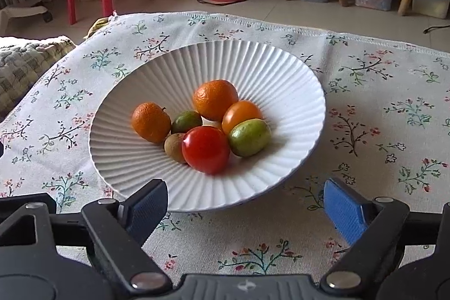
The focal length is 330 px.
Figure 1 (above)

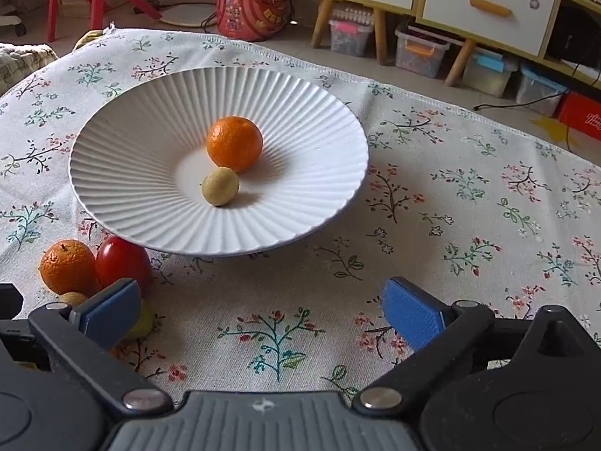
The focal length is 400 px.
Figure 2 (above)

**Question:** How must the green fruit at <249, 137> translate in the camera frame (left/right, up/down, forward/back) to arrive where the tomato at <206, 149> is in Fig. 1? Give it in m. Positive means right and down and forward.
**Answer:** -0.032, 0.008, -0.009

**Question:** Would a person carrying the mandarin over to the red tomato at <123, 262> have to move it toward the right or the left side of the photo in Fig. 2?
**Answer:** left

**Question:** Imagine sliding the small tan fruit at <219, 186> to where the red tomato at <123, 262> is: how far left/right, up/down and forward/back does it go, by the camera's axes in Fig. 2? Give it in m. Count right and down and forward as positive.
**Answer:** -0.049, 0.043, -0.057

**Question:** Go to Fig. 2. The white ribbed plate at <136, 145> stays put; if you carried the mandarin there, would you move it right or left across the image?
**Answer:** left

